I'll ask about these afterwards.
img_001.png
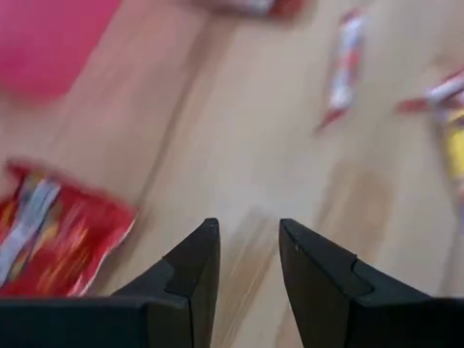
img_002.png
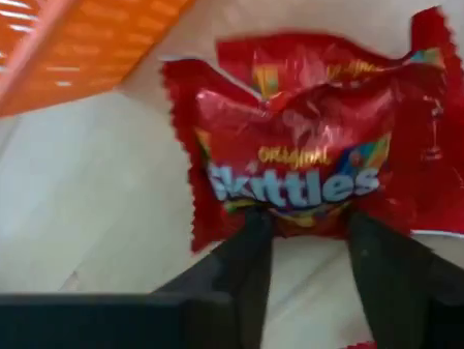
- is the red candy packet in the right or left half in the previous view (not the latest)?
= left
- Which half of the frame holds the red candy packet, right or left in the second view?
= right
